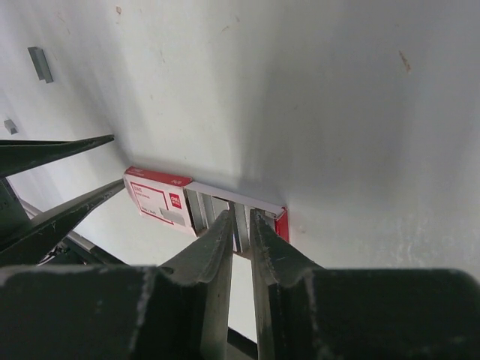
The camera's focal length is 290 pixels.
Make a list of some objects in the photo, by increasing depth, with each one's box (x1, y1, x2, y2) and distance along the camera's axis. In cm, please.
red and white box: [124, 166, 196, 236]; 19.4 cm
gray metal block: [28, 46, 53, 83]; 23.6 cm
gray metal block: [4, 119, 18, 135]; 38.3 cm

